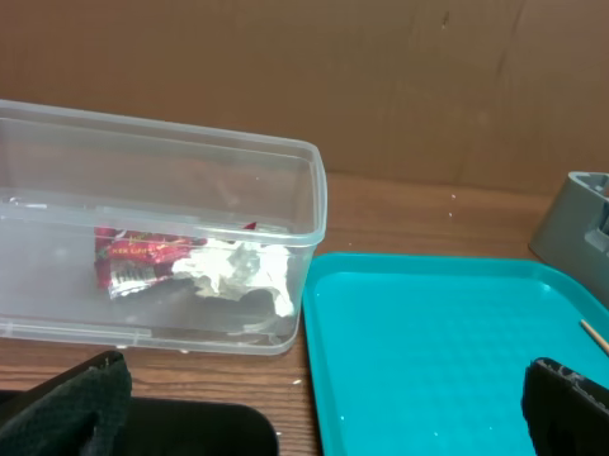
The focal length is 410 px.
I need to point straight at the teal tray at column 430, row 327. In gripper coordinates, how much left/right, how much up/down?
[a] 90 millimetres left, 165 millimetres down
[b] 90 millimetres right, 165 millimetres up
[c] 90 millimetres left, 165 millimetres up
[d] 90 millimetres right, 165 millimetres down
d
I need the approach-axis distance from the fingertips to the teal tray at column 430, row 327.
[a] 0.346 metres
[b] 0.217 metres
b
